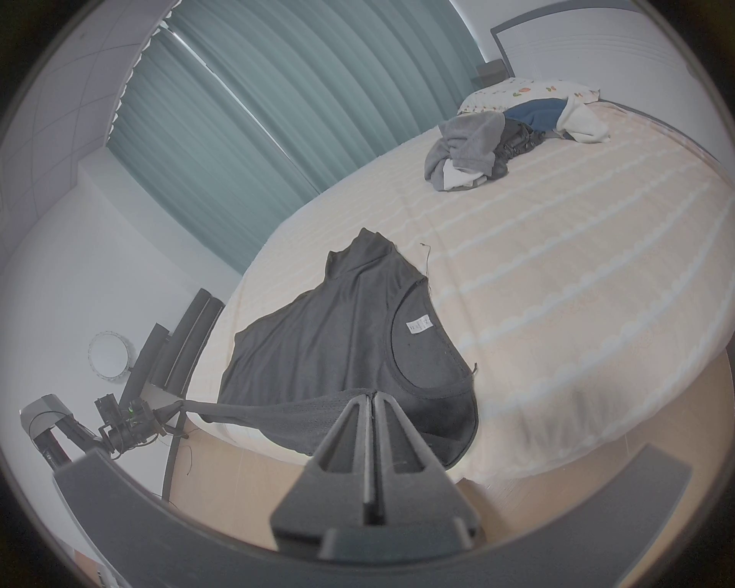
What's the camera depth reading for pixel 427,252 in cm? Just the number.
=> 33.2
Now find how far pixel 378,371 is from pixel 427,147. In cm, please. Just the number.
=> 90.9
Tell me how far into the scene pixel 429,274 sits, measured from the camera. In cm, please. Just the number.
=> 30.2
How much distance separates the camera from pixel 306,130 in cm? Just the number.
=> 123.3
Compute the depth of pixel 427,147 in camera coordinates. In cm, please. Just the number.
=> 72.0
